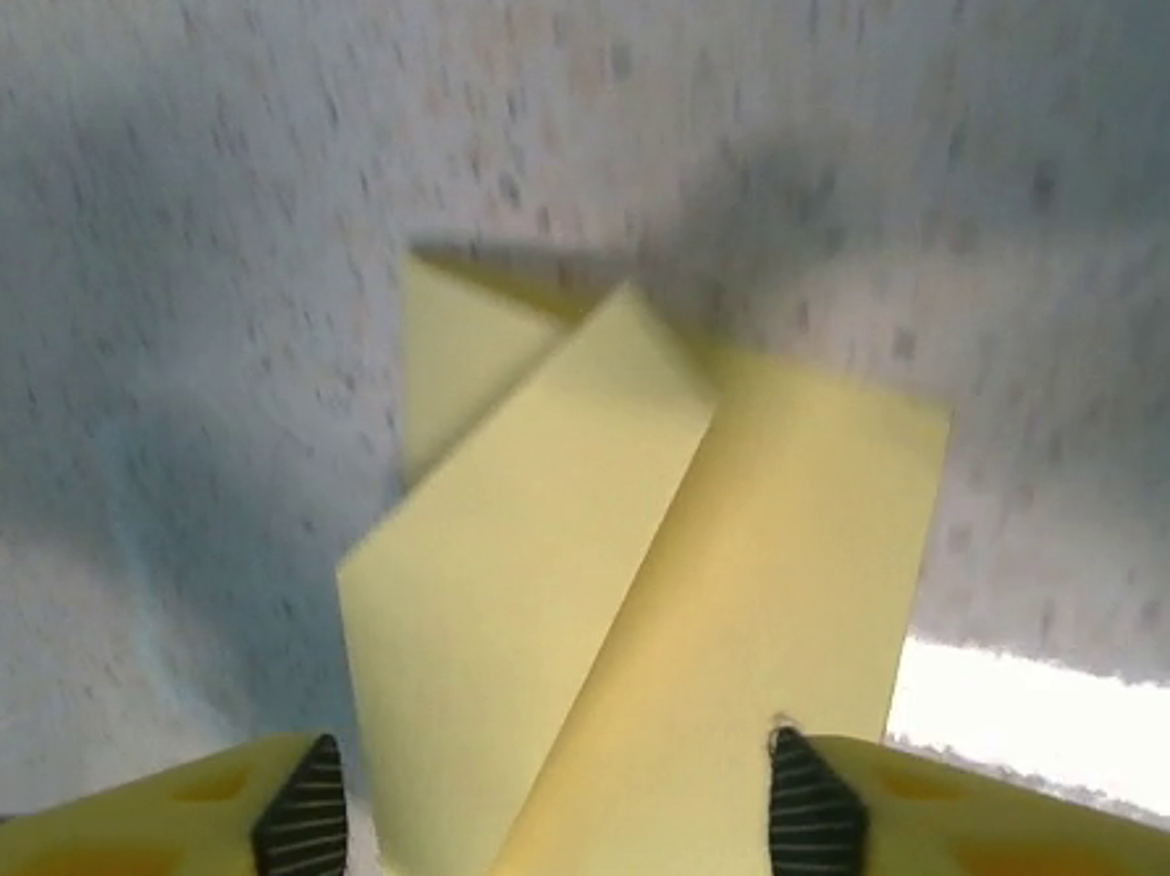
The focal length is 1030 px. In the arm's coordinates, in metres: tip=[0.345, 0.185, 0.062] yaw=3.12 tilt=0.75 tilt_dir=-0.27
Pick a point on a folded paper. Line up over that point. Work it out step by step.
Folded paper: pixel (620, 609)
Going straight down, the gripper lands at: (847, 582)
Gap right in the picture ≈ -0.032 m
Gap up in the picture ≈ -0.013 m
Picture right, in the arm's axes = (cos(yaw), sin(yaw)) = (cos(3.12), sin(3.12)) = (-1.000, 0.022)
Picture up, in the arm's axes = (-sin(yaw), cos(yaw)) = (-0.022, -1.000)
Move = gap right × picture right + gap up × picture up = -0.032 × (-1.000, 0.022) + (-0.013) × (-0.022, -1.000) = (0.032, 0.012) m
New position = tip + move = (0.345, 0.185) + (0.032, 0.012) = (0.377, 0.197) m
Distance to move = √(0.032² + 0.012²) = 0.034 m
Lined up already (within 0.02 m)? 0.034 ≥ 0.02, so no
